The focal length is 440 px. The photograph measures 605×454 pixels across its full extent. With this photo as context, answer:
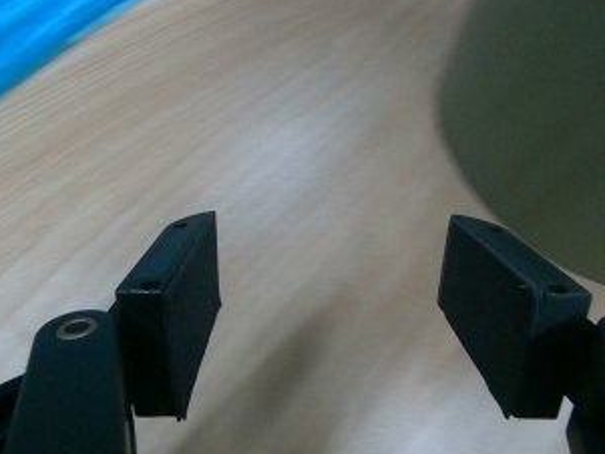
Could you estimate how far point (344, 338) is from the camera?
15.6 centimetres

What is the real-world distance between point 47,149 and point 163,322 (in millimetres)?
136

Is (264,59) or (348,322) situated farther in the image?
(264,59)

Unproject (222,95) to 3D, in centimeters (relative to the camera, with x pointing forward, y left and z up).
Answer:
(19.6, 3.6, 5.9)

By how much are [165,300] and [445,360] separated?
0.389 feet

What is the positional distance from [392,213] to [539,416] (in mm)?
111

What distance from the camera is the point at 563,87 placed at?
14.0cm

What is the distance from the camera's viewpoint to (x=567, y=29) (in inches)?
5.20

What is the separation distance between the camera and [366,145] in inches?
7.68

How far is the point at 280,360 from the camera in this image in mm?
149

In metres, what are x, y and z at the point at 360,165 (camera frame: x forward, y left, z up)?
(0.190, -0.025, 0.026)

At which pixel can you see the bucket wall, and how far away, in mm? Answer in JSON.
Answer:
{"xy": [591, 123], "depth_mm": 138}

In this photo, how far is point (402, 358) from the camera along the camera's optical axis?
155mm

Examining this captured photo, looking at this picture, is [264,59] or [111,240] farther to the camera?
[264,59]

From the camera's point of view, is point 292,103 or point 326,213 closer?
point 326,213

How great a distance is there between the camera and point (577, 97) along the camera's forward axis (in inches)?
5.43

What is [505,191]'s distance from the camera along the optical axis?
0.179 meters
